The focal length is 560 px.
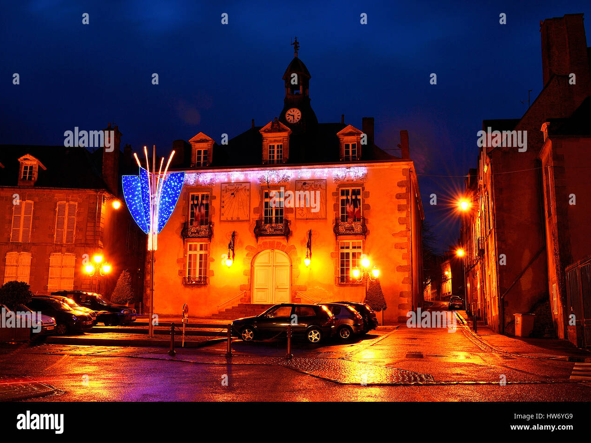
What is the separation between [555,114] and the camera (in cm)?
2387

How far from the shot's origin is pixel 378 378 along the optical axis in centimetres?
965

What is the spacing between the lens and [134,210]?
20.9 m

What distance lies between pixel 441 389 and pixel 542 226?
55.8 ft

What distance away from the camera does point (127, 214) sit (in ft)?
121

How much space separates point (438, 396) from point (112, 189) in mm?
29886

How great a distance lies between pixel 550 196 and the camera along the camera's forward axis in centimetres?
2039

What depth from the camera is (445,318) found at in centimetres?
3570

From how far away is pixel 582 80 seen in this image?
78.0ft

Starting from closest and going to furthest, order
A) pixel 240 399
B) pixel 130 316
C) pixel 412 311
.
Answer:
pixel 240 399, pixel 130 316, pixel 412 311

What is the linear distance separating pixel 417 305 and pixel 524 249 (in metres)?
12.8

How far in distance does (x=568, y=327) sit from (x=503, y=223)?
651 cm

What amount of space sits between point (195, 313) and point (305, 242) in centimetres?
715

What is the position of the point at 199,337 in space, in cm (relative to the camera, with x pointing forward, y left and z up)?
(1893, 329, -394)

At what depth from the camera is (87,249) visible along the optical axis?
3159 centimetres

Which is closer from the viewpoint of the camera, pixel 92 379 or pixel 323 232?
pixel 92 379

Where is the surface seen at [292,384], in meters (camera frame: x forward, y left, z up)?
(8.86, 0.05, -2.60)

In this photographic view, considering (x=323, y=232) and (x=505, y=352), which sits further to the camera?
(x=323, y=232)

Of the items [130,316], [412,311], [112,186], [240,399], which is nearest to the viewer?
[240,399]

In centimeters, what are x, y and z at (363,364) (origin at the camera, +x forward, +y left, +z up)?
(1185, -144, -305)

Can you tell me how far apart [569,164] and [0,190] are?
29366 millimetres

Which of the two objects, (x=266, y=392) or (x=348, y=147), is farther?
(x=348, y=147)

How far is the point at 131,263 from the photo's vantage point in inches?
1470
